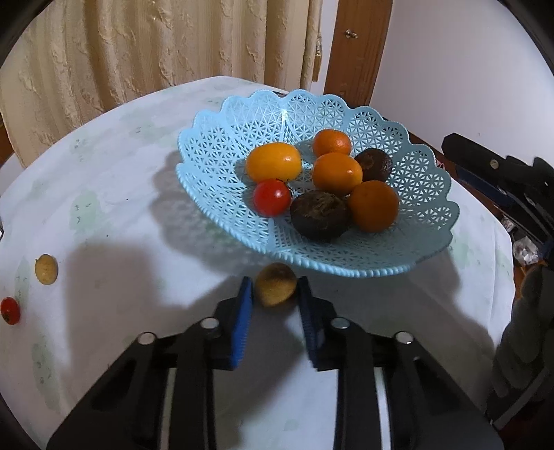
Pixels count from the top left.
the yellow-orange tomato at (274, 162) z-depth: 15.7 cm
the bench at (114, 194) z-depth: 17.1 cm
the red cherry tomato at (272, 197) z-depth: 14.8 cm
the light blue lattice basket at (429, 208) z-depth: 13.5 cm
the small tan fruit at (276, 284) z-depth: 11.3 cm
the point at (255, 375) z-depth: 9.6 cm
